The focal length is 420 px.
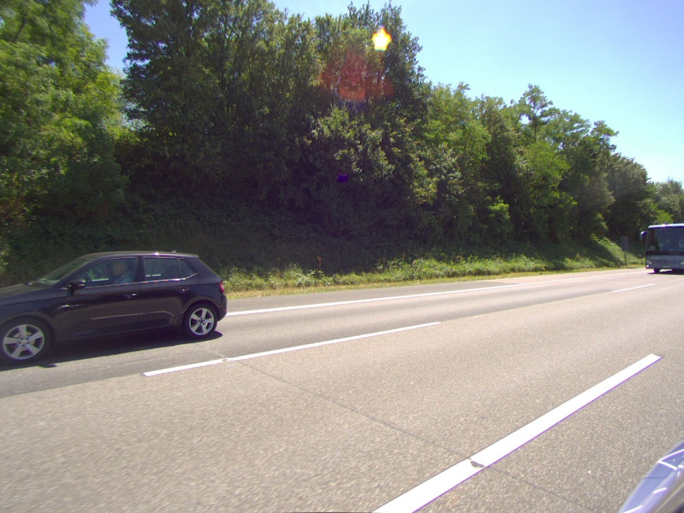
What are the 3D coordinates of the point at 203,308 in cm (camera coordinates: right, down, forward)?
(-235, 86, 715)

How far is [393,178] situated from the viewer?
26977 millimetres

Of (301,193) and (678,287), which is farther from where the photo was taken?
(301,193)

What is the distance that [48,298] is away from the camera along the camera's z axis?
5.89 m

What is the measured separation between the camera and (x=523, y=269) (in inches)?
1204

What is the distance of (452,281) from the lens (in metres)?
21.5

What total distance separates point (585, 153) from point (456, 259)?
28629 mm

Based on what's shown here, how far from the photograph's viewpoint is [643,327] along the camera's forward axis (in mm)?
8404

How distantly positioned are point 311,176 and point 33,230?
13.0 metres

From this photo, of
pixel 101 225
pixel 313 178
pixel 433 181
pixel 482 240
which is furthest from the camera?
pixel 482 240

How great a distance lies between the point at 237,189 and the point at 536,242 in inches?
1132

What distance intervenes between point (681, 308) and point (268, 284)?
13099 mm

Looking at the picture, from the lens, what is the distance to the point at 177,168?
19769 millimetres

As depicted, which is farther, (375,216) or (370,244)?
(375,216)

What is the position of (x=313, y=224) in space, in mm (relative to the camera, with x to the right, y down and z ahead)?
(-1597, -1676, 23248)

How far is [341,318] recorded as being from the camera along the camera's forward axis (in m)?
9.33

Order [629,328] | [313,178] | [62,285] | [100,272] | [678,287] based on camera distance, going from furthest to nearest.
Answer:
[313,178] > [678,287] > [629,328] > [100,272] > [62,285]

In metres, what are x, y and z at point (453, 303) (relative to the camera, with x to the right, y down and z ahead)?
(3.10, 1.26, 11.90)

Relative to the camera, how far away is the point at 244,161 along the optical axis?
21.1m

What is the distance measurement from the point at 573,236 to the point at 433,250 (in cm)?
2565

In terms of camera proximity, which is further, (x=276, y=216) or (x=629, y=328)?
(x=276, y=216)

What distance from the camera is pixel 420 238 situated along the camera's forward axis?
93.0ft

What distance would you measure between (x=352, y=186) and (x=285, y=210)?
3973mm
